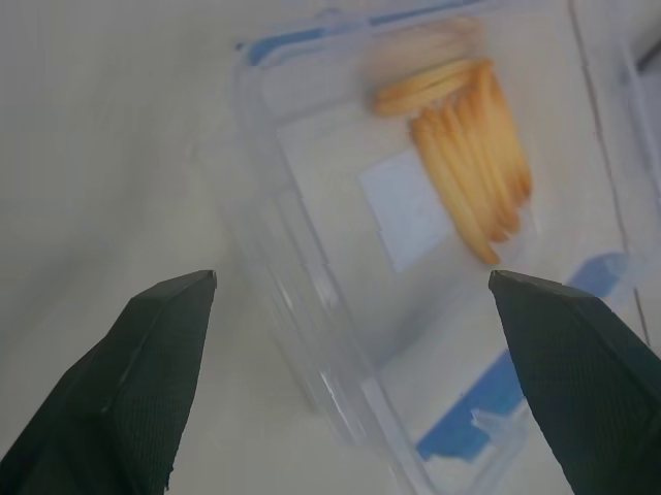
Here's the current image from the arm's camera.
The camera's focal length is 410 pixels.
Depth to the surface at (x=403, y=357), please. Measure in cm. Round it. 16 cm from the camera.
Give me the depth of the surface at (x=479, y=238). Measure in cm. Round it. Somewhere near 18 cm.
Depth estimate for the surface at (x=319, y=133), please. Measure in cm. Round it. Estimated at 15 cm.
The surface at (x=180, y=98) and the surface at (x=385, y=203): how much farther off is the second one? Measure in cm. Round it. Something like 4 cm.
Relative to the camera, is the surface at (x=292, y=407) farther off than the surface at (x=497, y=119)? True or false? false
